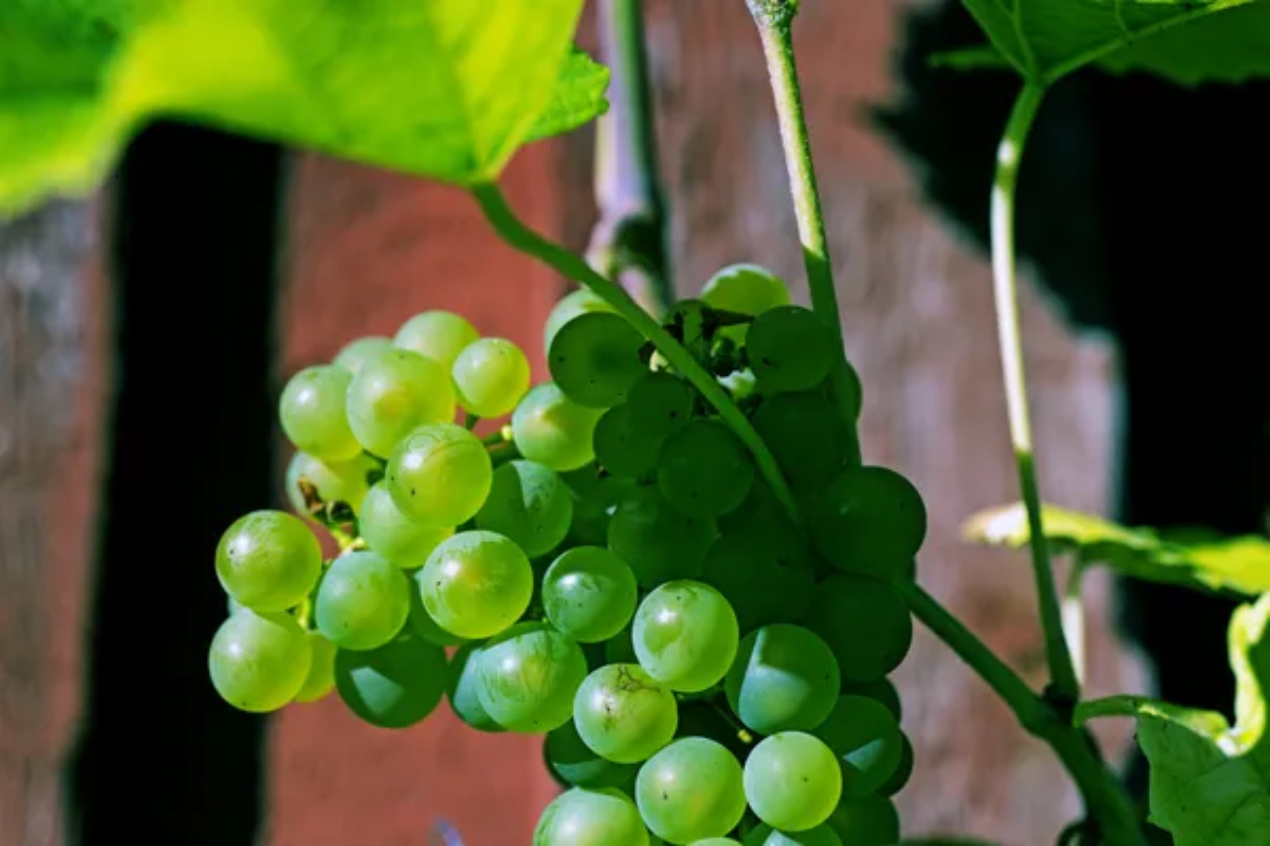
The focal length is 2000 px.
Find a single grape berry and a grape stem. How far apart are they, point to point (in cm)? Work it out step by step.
Single grape berry: at (267, 561), depth ≈ 25.4 cm
Grape stem: at (1019, 388), depth ≈ 28.4 cm
Gap in the image plane ≈ 10.4 cm
Depth gap = 28.4 - 25.4 = 3.0 cm
Straight-line distance = sqrt(gap in the image plane^2 + depth gap^2) = sqrt(10.4^2 + 3.0^2) = 10.8 cm
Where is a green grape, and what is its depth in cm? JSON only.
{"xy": [782, 679], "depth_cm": 23.9}
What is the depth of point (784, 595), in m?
0.246
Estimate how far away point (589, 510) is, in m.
0.264
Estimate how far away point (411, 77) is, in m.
0.198
